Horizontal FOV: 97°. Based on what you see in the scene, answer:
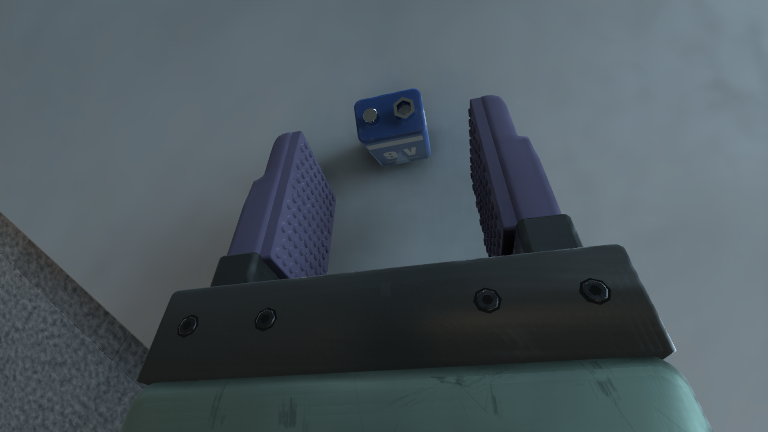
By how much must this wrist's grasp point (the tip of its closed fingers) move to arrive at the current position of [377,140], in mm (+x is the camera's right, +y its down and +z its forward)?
(-6, -6, 2)

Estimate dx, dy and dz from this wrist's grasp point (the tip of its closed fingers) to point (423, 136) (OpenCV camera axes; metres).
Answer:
(0.012, -0.009, 0.006)

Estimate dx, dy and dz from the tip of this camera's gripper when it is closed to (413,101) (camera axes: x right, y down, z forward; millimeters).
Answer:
(8, -21, 0)

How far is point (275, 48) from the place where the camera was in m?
0.192

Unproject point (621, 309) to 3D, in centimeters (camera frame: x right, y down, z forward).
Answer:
(3.9, 1.5, 5.6)

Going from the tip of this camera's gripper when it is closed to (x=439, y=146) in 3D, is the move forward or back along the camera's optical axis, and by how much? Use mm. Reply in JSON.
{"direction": "forward", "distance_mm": 42}

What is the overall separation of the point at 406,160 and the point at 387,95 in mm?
43

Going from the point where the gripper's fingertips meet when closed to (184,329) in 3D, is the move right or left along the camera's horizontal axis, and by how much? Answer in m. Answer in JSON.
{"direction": "left", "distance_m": 0.045}

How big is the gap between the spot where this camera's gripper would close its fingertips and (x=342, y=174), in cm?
5.6

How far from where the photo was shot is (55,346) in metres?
1.105

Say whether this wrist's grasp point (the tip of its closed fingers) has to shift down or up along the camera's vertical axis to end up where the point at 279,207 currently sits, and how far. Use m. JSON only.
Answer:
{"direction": "down", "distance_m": 0.020}

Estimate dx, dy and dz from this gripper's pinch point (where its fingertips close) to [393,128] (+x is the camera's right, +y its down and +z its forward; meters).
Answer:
(0.000, -0.011, 0.001)

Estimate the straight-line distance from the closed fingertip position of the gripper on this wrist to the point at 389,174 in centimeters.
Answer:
4.6

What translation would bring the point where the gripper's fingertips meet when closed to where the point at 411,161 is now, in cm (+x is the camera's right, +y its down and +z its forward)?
(1.1, -0.5, 4.4)

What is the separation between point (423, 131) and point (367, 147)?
0.023 metres

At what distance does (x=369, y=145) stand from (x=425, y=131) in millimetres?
23

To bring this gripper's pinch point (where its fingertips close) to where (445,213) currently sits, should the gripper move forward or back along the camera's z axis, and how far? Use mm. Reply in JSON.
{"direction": "forward", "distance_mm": 39}

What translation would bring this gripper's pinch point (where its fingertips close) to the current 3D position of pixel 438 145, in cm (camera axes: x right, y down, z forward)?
(2.4, -1.3, 4.2)

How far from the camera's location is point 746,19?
0.494 ft

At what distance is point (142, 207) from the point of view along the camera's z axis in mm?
200
